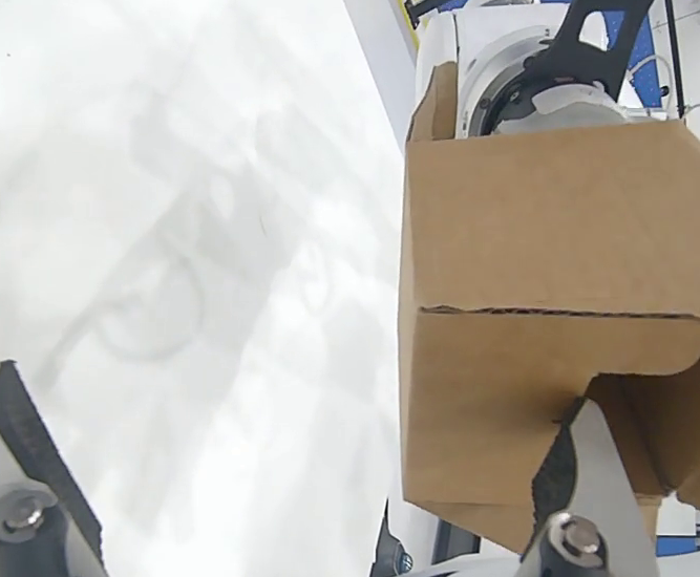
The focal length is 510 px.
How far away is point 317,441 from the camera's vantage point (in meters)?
0.407

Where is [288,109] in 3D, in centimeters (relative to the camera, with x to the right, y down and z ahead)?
(-5.5, -15.4, 46.4)

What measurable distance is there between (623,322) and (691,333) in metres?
0.013

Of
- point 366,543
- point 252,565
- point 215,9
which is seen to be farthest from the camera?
point 366,543

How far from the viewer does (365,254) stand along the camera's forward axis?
1.847 ft

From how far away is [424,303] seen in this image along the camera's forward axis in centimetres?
10.1

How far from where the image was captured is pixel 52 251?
0.772 feet

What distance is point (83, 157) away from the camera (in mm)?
264

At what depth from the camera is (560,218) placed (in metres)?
0.121

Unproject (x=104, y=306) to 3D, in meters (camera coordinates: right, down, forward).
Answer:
(-0.127, 0.009, 0.254)

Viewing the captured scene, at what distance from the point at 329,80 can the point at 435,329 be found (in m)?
0.501

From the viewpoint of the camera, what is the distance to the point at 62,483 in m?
0.085

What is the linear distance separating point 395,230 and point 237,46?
0.306m

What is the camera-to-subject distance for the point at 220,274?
0.342 meters

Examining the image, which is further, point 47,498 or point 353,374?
point 353,374

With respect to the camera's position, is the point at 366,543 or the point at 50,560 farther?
the point at 366,543

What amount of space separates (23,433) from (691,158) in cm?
17.0

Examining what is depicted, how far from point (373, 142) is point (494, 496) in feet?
1.764

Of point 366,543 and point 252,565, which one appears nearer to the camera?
point 252,565

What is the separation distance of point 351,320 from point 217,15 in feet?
0.903

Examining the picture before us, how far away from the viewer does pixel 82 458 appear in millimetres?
221

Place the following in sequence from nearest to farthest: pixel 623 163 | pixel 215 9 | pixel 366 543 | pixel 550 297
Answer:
pixel 550 297 < pixel 623 163 < pixel 215 9 < pixel 366 543

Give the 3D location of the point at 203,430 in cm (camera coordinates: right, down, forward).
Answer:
(-9.0, 8.6, 29.5)
